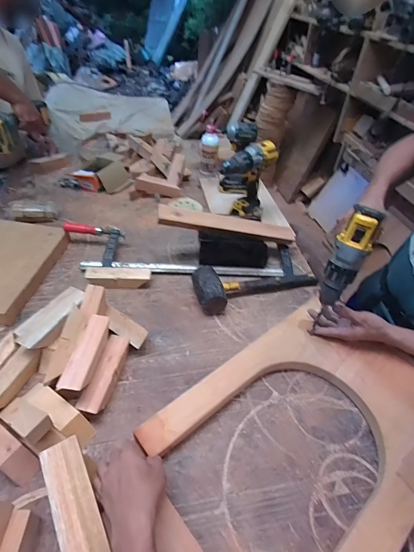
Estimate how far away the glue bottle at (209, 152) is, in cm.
125.7
